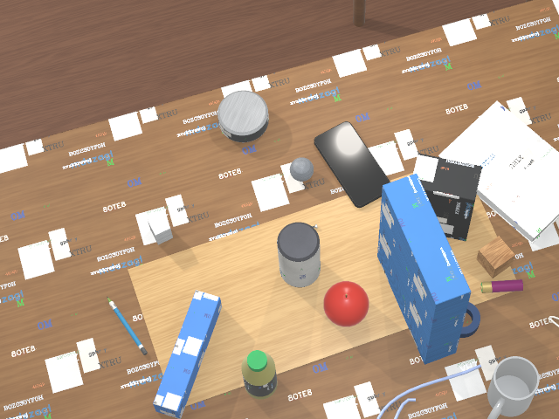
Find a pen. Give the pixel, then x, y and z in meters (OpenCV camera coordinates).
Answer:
[127, 326], at (-0.241, 0.187, 2.295)

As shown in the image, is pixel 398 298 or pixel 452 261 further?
pixel 398 298

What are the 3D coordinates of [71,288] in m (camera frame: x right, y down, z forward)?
(-0.337, 0.128, 2.333)

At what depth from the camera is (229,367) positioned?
2268mm

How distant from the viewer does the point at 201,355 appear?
2.25 metres

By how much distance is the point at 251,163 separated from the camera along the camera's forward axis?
7.909 feet

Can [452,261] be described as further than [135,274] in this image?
No

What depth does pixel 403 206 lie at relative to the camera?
2.06 meters

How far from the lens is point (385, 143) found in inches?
95.14

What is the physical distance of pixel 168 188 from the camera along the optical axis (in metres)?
2.40

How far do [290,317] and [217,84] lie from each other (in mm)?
1124

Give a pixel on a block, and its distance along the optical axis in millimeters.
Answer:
(495,257), 2282 millimeters

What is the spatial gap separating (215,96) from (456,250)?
1.614ft

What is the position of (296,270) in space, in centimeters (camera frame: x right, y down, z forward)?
(2.7, 9.4, 224.2)

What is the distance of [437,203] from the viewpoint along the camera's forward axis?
223.2 cm

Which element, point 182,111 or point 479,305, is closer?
point 479,305

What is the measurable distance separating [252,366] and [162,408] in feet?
0.57

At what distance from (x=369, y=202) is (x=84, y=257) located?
47.5 cm

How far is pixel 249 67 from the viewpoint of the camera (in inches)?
130.92
